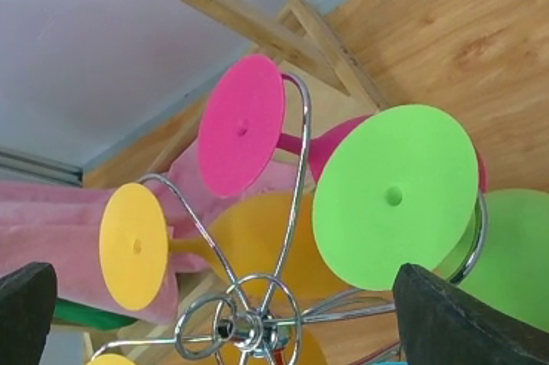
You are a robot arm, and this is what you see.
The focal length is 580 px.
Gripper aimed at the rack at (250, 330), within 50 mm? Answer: No.
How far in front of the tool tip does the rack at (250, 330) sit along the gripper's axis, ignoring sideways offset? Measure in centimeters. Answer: Projected onto the approach axis, the distance from the fingertips to the rack at (250, 330) comes to 4.9 cm.
